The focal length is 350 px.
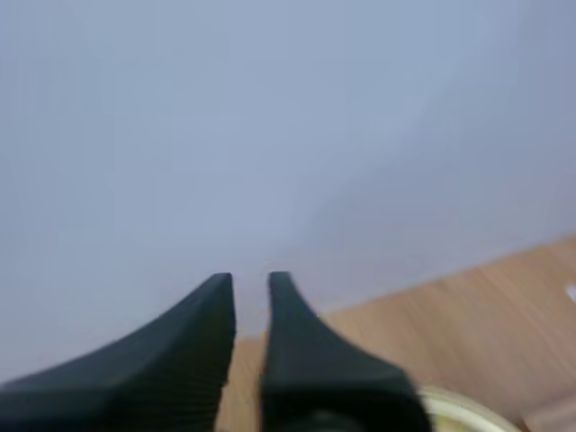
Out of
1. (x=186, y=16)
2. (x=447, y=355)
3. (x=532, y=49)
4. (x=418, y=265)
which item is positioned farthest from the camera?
(x=418, y=265)

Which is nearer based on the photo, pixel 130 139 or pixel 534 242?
pixel 130 139

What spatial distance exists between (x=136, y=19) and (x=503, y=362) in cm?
38.3

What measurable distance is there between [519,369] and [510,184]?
0.548ft

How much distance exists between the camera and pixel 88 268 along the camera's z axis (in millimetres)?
264

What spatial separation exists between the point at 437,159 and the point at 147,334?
255 mm

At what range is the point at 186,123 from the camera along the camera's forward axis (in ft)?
0.683

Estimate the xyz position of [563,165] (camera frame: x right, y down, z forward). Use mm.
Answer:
(246, -46, 316)

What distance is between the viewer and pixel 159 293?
0.989 ft

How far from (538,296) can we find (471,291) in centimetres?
6.4

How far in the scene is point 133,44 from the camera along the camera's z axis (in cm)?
17.4

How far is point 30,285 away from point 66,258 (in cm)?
4.0

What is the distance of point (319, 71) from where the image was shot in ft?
0.678

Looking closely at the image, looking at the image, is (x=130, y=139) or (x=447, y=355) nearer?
(x=130, y=139)

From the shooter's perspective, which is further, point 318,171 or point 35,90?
point 318,171

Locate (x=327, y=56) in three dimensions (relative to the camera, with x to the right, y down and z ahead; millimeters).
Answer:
(19, -92, 201)

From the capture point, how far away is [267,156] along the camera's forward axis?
0.237 m

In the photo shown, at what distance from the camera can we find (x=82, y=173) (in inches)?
8.36

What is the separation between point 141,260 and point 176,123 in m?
0.121

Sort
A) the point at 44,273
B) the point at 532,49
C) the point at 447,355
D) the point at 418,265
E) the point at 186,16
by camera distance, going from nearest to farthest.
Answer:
1. the point at 186,16
2. the point at 532,49
3. the point at 44,273
4. the point at 447,355
5. the point at 418,265

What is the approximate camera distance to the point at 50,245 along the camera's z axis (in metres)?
0.241

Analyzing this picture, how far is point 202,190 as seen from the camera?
24.2cm

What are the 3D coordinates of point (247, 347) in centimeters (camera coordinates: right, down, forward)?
(-5.1, 14.2, 37.3)
